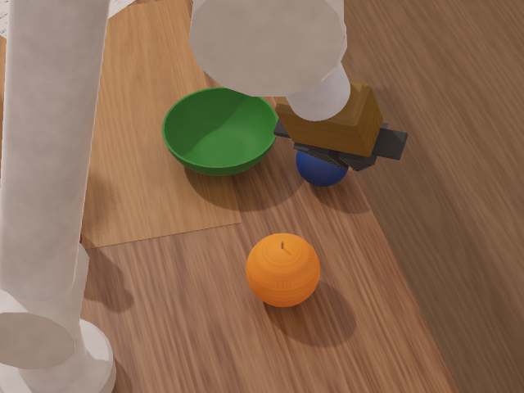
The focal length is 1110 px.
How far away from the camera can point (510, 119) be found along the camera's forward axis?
2711 mm

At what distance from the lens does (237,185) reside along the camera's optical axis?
1.389 m

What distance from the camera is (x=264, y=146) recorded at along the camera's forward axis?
1.410m

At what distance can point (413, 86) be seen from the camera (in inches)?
110.28

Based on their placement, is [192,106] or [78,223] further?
[192,106]

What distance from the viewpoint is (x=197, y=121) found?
1.446 metres

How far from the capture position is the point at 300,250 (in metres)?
1.220

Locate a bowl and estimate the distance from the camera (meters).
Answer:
[219, 131], 1.448 meters

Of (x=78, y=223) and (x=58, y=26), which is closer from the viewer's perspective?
(x=58, y=26)

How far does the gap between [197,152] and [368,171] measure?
122.9 centimetres

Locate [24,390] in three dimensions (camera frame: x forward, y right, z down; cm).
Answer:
(115.3, -24.7, 20.2)

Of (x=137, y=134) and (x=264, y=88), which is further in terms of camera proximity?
(x=137, y=134)

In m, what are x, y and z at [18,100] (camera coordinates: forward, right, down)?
(0.858, -0.189, -0.074)

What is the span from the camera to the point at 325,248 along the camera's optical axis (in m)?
1.316

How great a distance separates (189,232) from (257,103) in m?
0.205

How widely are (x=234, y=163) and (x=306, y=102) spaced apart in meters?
0.609

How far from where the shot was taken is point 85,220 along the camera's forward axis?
135.6 centimetres

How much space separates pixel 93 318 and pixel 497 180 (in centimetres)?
152.0
